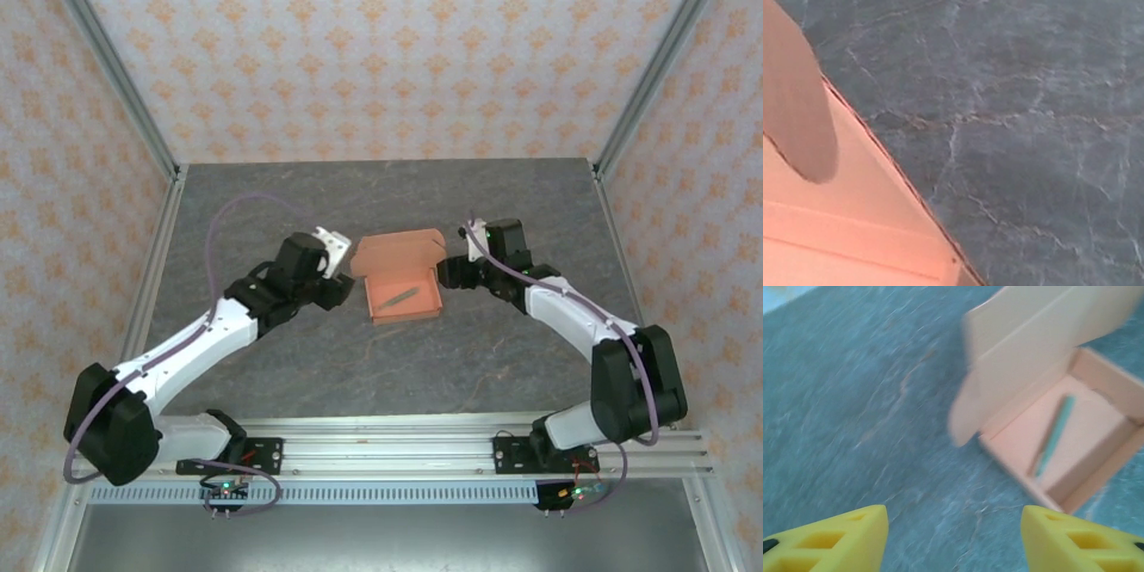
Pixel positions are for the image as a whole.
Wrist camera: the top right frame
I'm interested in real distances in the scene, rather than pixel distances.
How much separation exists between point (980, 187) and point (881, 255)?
0.157 ft

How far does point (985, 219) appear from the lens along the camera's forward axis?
0.220m

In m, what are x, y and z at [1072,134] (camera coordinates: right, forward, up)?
(0.047, 0.226, 0.003)

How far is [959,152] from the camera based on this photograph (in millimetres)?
236

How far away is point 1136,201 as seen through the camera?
20.8 centimetres

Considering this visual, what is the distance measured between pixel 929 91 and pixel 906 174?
1.57 inches

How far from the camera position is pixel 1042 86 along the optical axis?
0.784 feet

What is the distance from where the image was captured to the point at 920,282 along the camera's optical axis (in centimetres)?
21.4

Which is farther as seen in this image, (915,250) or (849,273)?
(849,273)

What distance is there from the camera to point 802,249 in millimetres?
233

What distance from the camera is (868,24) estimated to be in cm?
27.8

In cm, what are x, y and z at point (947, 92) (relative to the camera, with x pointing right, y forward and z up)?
(-0.3, 25.0, 2.1)

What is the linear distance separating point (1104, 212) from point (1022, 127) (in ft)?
0.161

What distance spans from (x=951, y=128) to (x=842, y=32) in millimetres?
81

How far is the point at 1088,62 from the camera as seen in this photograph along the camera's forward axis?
23.8cm

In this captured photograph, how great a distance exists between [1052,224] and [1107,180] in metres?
0.027

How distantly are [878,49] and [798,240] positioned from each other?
97 millimetres

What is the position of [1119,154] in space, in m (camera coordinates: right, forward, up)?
(0.064, 0.218, -0.005)

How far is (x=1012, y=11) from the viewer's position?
0.852 ft
